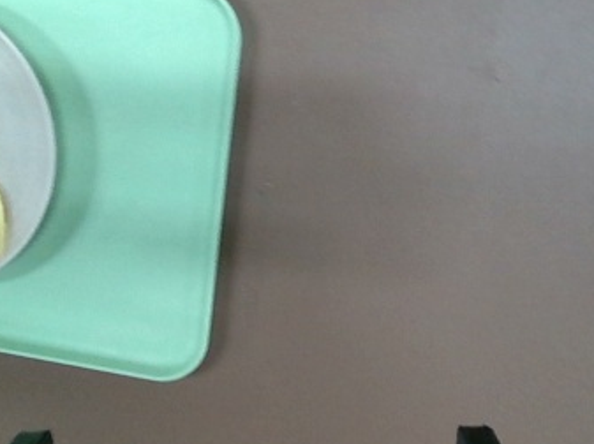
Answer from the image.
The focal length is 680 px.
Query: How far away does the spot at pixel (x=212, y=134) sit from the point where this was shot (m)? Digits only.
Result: 0.442
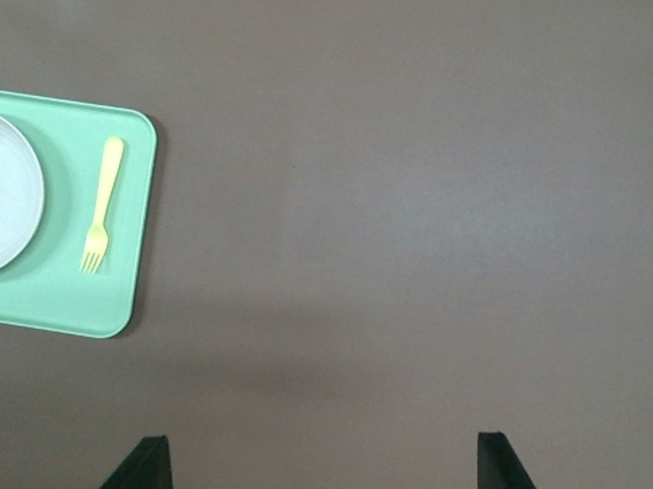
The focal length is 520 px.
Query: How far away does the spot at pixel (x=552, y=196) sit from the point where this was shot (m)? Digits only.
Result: 0.582
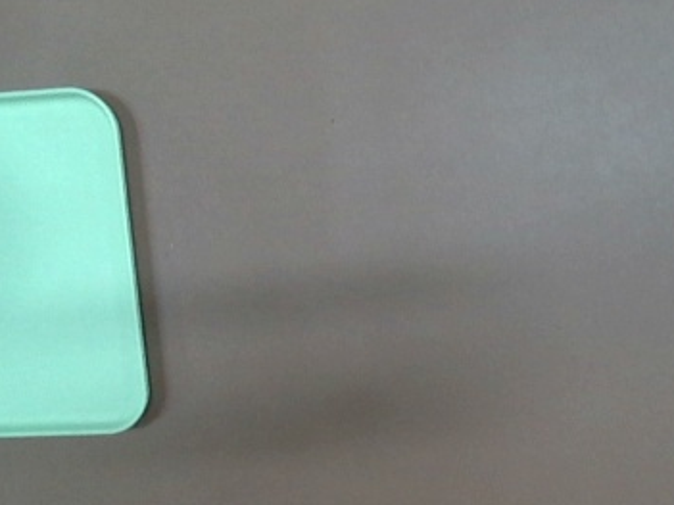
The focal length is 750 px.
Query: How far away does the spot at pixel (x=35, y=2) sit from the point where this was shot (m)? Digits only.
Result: 0.598
